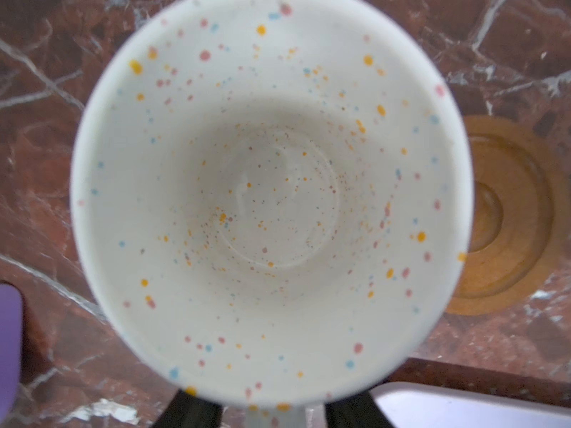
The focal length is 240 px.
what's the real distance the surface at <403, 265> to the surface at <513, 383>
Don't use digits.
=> Seven inches.
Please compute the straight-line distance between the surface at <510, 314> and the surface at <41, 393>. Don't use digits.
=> Thirteen inches.
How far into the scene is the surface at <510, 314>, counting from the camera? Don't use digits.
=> Six inches.
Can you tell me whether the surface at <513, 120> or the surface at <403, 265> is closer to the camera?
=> The surface at <403, 265>.
